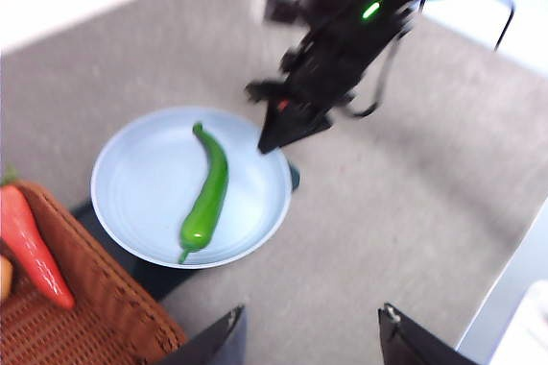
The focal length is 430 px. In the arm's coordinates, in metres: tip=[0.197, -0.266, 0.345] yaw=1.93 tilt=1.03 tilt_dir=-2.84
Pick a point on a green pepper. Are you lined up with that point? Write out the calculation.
Green pepper: pixel (199, 225)
Spot straight below the gripper: below the image
Offset right in the image ~ -0.106 m
Offset up in the image ~ 0.260 m
Image right, in the arm's axes = (cos(yaw), sin(yaw)) = (cos(1.93), sin(1.93)) = (-0.352, 0.936)
Image up, in the arm's axes = (-sin(yaw), cos(yaw)) = (-0.936, -0.352)
Move = offset right * image right + offset up * image up = -0.106 * (-0.352, 0.936) + 0.260 * (-0.936, -0.352) = (-0.206, -0.191) m
New position = tip + move = (0.197, -0.266) + (-0.206, -0.191) = (-0.009, -0.457) m
Distance to move = sqrt((-0.206)**2 + (-0.191)**2) = 0.281 m
Lined up (within 0.02 m)? 0.281 >= 0.02, so no
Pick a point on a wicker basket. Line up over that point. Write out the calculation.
Wicker basket: pixel (62, 355)
Spot straight below the gripper: below the image
Offset right in the image ~ -0.216 m
Offset up in the image ~ 0.114 m
Image right, in the arm's axes = (cos(yaw), sin(yaw)) = (cos(1.93), sin(1.93)) = (-0.352, 0.936)
Image up, in the arm's axes = (-sin(yaw), cos(yaw)) = (-0.936, -0.352)
Move = offset right * image right + offset up * image up = -0.216 * (-0.352, 0.936) + 0.114 * (-0.936, -0.352) = (-0.031, -0.242) m
New position = tip + move = (0.197, -0.266) + (-0.031, -0.242) = (0.166, -0.508) m
Distance to move = sqrt((-0.031)**2 + (-0.242)**2) = 0.244 m
Lined up already (within 0.02 m)? 0.244 >= 0.02, so no
